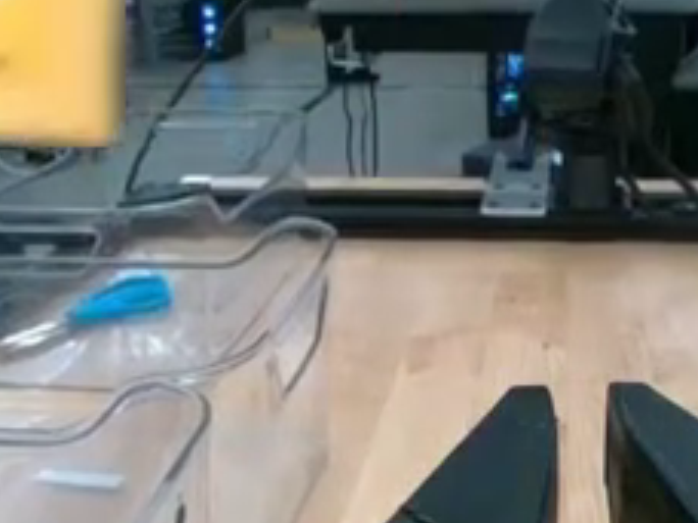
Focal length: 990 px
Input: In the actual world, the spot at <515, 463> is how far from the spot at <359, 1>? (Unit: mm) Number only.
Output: 1159
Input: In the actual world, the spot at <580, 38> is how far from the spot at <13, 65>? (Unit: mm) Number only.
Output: 473
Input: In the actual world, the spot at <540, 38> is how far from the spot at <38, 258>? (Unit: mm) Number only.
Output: 392
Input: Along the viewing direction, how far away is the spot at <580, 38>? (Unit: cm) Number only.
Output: 70.0
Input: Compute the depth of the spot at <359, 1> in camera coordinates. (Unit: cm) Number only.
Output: 119.5
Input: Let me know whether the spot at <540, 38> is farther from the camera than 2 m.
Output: No
